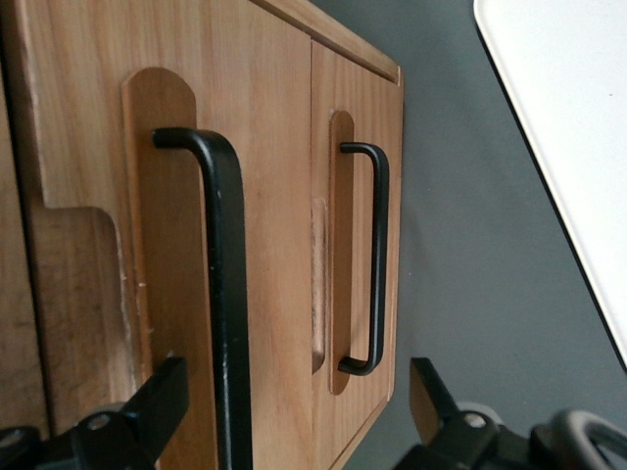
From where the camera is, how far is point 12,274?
0.107 metres

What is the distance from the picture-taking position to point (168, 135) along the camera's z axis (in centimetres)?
13.0

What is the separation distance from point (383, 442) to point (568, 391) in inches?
8.25

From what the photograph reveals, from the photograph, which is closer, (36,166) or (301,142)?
(36,166)

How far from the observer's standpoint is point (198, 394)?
0.152 metres

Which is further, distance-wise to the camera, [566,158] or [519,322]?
[519,322]

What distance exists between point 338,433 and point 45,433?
23.3cm

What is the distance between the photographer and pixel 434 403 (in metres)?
0.106

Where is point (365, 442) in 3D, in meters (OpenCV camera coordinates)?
(0.058, 0.249, 0.452)

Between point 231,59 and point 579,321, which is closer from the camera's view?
point 231,59

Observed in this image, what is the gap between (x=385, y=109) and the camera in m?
0.329

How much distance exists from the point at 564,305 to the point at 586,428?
0.534 feet

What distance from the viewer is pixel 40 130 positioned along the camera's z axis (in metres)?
0.107

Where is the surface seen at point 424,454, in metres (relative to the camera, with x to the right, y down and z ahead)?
(0.022, 0.045, 0.077)

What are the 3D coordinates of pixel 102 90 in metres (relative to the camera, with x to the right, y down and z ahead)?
(-0.070, -0.047, 0.121)

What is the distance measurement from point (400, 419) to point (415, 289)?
0.510 feet

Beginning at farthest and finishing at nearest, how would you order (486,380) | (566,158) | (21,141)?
(486,380) > (566,158) > (21,141)

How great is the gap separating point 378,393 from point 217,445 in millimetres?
272

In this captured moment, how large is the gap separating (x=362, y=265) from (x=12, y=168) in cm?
24.2

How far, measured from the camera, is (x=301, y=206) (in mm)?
230

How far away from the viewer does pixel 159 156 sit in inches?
5.36

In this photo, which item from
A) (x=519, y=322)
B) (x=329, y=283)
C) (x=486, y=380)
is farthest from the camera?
(x=486, y=380)

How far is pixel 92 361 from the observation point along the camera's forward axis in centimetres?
12.9
